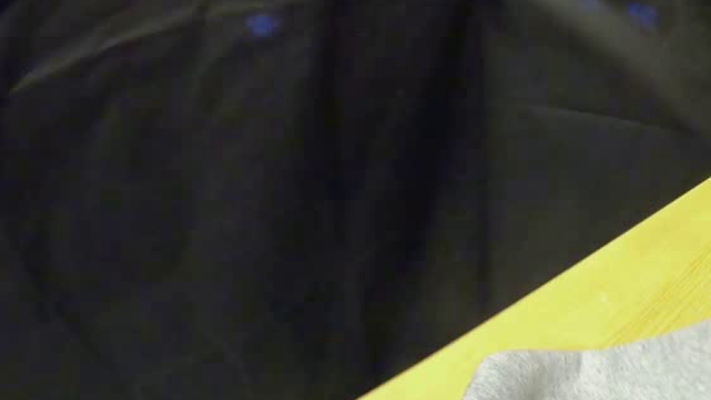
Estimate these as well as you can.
Query: Camera-to-black booth wall located at [247, 214] range? In mm, please. A rough figure will do. Just the number.
Result: 437
Query: Estimate the distance from the camera to the yellow wooden table located at [639, 278]. In mm, please. A rough figure will do. Just the number.
Result: 246
Query: Can you estimate how far the yellow wooden table located at [639, 278] is from the surface at [495, 164]? In mm, please. A rough figure will do. Just the number.
Result: 463
